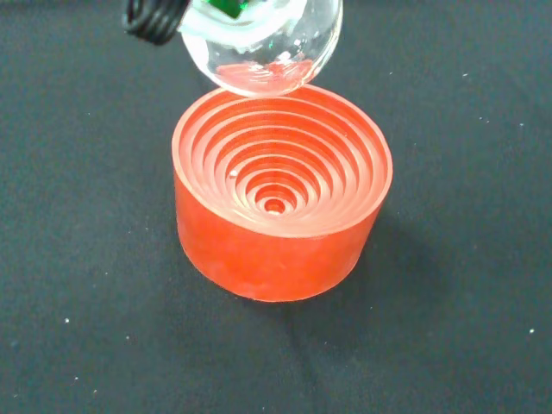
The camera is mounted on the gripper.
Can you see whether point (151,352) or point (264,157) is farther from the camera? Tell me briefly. Point (264,157), by depth.
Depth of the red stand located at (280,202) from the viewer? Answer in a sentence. The red stand located at (280,202) sits about 26.8 centimeters away.
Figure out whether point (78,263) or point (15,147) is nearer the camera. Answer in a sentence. Point (78,263) is the nearer one.
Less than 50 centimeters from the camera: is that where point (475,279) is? Yes.
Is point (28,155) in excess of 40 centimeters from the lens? No.
